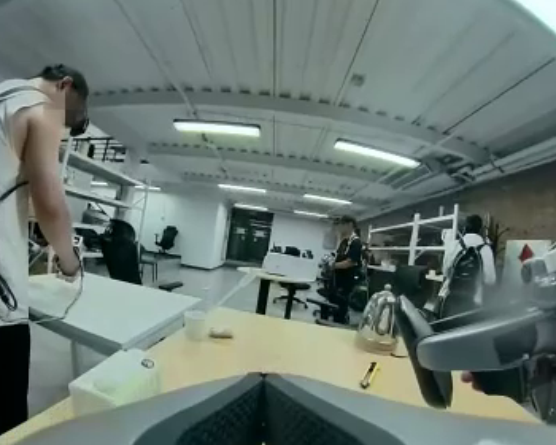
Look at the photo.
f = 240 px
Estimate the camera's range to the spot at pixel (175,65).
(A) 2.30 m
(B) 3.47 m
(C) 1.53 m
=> A
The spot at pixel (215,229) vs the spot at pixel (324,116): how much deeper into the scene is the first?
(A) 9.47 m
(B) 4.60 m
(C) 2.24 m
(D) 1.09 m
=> C
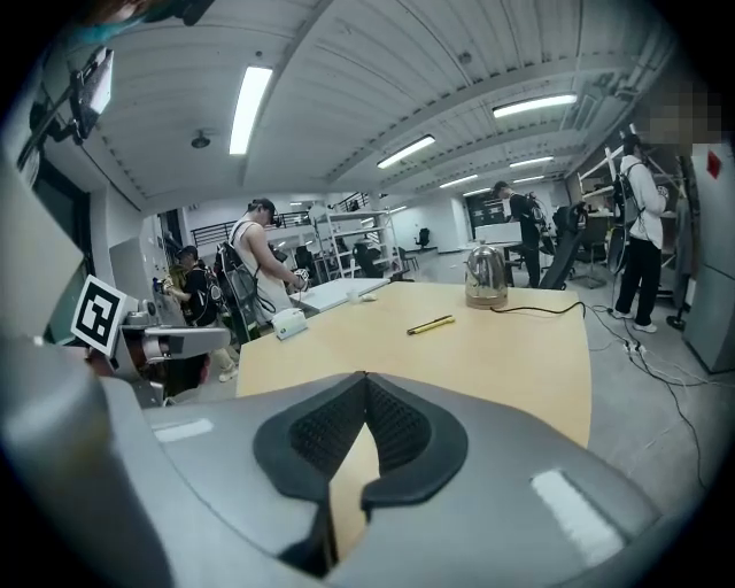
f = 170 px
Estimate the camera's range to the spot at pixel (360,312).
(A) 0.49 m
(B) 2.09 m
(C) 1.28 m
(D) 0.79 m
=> D
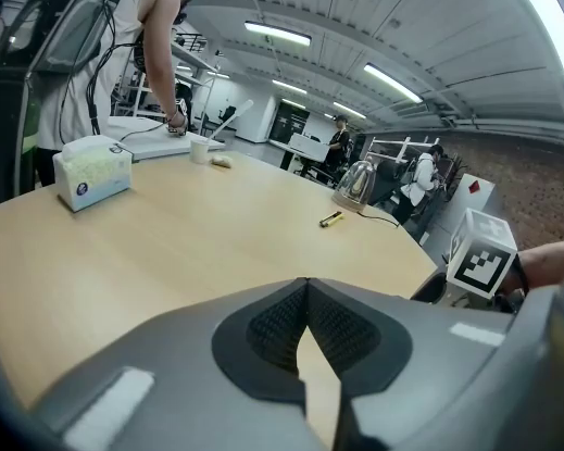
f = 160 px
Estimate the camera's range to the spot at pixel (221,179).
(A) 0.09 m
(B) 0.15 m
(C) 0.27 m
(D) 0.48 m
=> D
